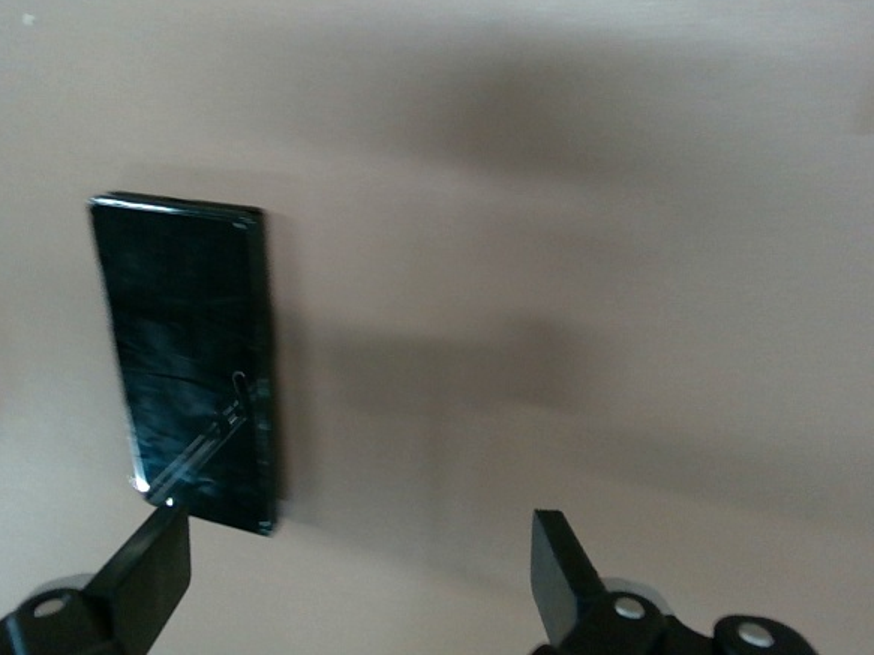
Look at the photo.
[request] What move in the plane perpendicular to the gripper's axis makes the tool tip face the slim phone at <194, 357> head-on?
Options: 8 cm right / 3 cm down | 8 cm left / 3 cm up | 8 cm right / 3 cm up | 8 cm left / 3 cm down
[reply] 8 cm left / 3 cm up
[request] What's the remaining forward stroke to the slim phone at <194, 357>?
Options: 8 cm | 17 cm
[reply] 8 cm
